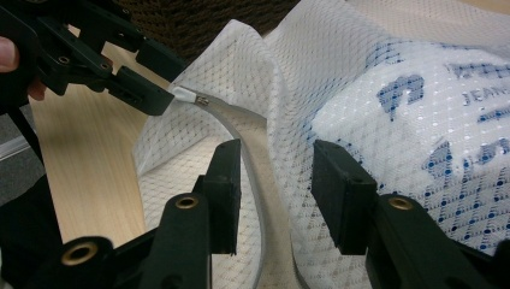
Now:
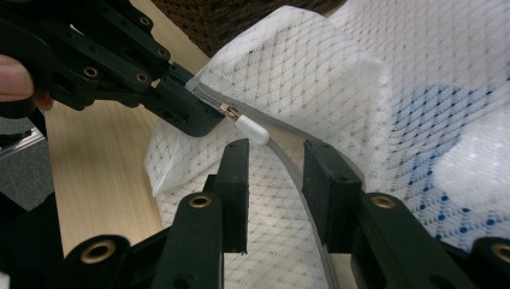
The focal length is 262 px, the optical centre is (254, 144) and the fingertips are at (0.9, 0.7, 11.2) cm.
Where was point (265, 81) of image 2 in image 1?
[224, 79]
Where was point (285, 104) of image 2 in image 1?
[237, 94]
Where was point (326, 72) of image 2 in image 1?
[258, 72]
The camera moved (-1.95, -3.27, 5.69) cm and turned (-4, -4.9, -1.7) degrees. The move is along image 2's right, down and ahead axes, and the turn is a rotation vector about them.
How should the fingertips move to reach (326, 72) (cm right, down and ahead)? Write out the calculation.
Match in image 1: (258, 72)
Lens distortion: small
With the camera's turn undone = (258, 72) rotated by (4, 4.9, 1.7) degrees = (283, 52)
Disparity in x = 283 - 326 = -43 px
Pixels from centre = 283 - 254 = 29 px
Depth = (focal length · move right - pixels from centre · move ahead) / disparity = (262 · (-1.95) - 29 · 5.69) / (-43) = (-510.9 - 165.01) / (-43) = -675.91 / (-43) = 15.7 cm
Right of the camera = (x - centre x) · depth / focal length = (326 - 254) · 15.7 / 262 = 4.3 cm
Down from the camera = (y - centre y) · depth / focal length = (72 - 144) · 15.7 / 262 = -4.3 cm
Offset = (right, down, depth) - fingertips = (4.3, -4.3, 15.7) - (0.9, 0.7, 11.2) = (3.4, -5.0, 4.5) cm
Between the fingers? no
